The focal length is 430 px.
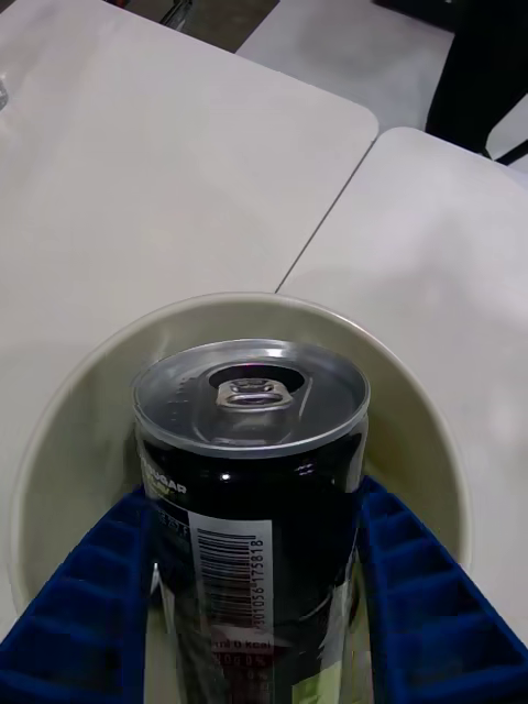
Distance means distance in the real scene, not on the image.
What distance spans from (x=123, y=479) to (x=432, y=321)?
1.161 feet

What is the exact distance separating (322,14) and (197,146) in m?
1.386

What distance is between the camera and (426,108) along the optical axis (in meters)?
1.352

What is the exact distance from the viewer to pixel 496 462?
1.376ft

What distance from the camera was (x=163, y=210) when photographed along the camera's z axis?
525 millimetres

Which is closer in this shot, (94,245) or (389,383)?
(389,383)

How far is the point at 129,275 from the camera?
0.495 m

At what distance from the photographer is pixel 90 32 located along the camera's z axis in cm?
63.5

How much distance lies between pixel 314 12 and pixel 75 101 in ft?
4.479

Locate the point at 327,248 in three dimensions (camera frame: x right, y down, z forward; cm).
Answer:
(7.6, -12.5, 50.7)

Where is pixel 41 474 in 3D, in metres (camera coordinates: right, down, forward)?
(-0.106, 0.057, 0.205)

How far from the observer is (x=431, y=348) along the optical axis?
1.514 feet

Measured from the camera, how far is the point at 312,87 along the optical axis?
1.954ft

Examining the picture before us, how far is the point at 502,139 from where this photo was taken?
1099 mm

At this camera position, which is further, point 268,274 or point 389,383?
point 268,274

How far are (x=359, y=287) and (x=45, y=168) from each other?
42.3 centimetres

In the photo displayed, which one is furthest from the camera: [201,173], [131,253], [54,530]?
[201,173]

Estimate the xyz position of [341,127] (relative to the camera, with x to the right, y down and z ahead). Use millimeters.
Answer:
(105, -302, 570)

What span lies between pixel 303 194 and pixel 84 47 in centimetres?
41.0

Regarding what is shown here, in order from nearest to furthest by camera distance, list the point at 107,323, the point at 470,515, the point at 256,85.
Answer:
the point at 470,515 → the point at 107,323 → the point at 256,85

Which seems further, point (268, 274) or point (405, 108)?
point (405, 108)

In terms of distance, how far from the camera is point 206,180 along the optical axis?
0.541 m

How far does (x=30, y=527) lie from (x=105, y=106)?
1.907ft
